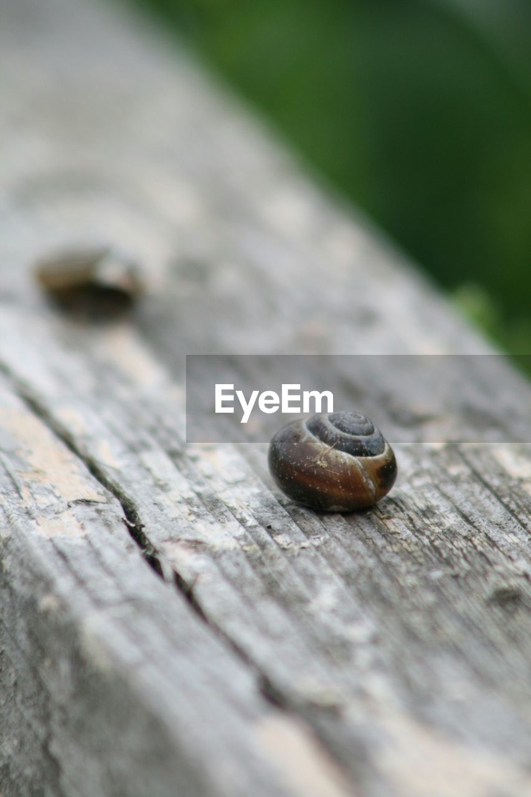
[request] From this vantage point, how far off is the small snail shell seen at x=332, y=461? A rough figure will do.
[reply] 19 centimeters
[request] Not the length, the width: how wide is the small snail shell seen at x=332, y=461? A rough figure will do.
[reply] 2 centimeters
